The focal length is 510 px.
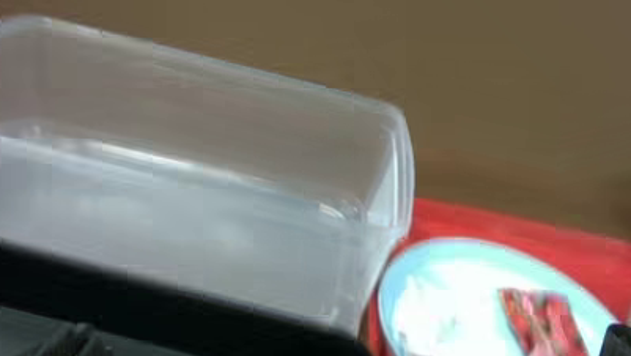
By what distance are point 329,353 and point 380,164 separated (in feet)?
0.598

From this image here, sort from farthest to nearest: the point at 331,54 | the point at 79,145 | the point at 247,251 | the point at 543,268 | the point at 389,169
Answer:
the point at 331,54 > the point at 79,145 > the point at 543,268 > the point at 389,169 > the point at 247,251

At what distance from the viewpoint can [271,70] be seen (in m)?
0.590

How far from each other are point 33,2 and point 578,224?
2.113 feet

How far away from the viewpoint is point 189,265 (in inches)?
11.06

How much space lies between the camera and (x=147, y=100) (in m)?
0.430

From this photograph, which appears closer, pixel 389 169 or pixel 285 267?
pixel 285 267

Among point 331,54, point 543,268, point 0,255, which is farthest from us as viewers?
point 331,54

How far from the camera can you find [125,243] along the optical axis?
0.917ft

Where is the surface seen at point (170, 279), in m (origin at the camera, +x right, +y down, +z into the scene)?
(-0.079, 0.056, 0.288)

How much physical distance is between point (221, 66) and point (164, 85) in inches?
1.99

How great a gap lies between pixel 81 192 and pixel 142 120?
184mm

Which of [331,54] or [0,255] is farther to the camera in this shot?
[331,54]

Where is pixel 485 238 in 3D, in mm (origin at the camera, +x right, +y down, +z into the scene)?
(156, 56, 459)

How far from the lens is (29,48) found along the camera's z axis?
1.339 feet

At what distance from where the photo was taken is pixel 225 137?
17.17 inches

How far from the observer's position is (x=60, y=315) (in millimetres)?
299

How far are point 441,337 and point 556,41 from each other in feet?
1.227

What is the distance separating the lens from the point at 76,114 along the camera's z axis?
1.456ft

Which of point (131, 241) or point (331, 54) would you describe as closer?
point (131, 241)

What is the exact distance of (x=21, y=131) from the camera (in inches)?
17.21

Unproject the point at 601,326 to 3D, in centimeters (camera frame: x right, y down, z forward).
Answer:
(20.9, 10.8, 35.6)

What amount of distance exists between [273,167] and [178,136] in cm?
8.4
